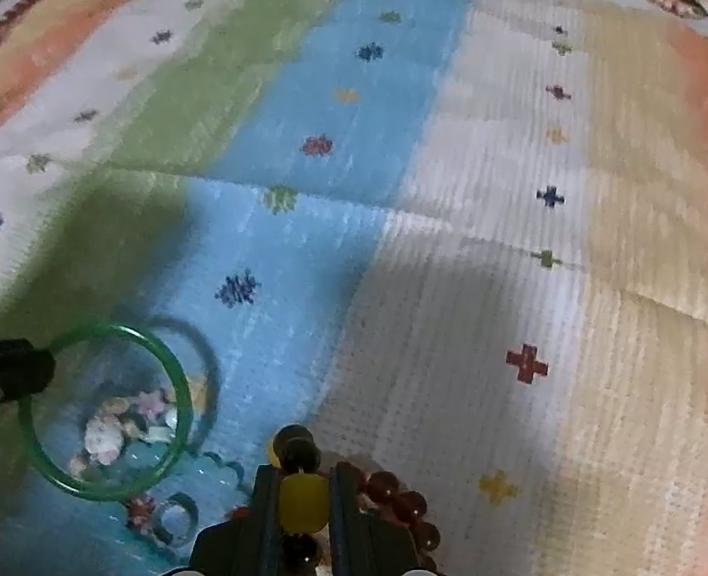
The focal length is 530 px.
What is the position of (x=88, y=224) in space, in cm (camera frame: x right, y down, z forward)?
(-15.7, -4.2, 28.8)

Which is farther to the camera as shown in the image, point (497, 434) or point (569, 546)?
point (497, 434)

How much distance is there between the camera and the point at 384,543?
0.275 feet

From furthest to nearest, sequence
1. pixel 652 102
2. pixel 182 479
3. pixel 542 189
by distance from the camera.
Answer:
pixel 652 102 → pixel 542 189 → pixel 182 479

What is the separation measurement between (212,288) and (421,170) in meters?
0.135

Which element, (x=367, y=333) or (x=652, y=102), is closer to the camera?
(x=367, y=333)

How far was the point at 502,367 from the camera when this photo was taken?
0.226 m

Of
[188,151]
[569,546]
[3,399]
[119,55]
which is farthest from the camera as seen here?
[119,55]

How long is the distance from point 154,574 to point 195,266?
0.507 feet

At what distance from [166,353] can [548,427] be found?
177 millimetres

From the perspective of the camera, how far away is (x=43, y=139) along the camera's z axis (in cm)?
34.1

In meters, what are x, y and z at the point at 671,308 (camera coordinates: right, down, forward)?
(0.166, 0.006, 0.242)

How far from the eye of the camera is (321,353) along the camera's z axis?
0.236 meters

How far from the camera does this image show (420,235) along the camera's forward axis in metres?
0.271

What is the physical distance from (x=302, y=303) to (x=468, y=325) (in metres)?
0.078

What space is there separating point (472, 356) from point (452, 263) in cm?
5.1

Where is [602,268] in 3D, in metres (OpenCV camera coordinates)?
(0.130, -0.013, 0.257)

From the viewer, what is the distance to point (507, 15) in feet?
1.361

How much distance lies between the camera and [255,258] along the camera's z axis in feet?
0.882

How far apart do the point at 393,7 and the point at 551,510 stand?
41.0 cm

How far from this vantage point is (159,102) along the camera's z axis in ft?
1.165

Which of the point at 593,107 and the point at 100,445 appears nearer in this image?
the point at 100,445

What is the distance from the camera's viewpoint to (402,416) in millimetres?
218
